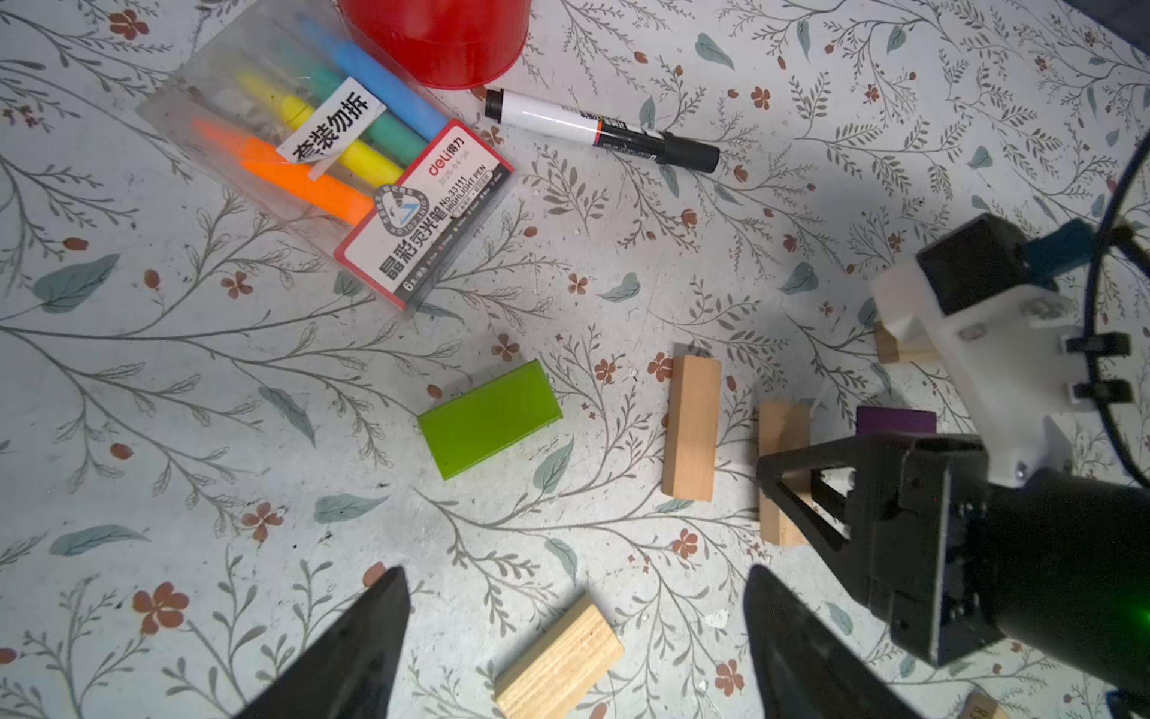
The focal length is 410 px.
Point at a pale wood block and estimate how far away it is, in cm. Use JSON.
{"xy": [696, 375], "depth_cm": 23.2}
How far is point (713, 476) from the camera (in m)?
0.227
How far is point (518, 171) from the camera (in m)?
0.235
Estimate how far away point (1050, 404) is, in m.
0.139
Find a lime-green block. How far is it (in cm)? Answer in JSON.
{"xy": [485, 420], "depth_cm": 18.6}
